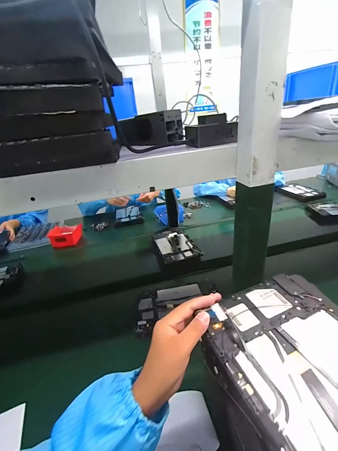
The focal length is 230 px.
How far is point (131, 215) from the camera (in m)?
1.225
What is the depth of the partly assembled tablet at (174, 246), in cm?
94.5
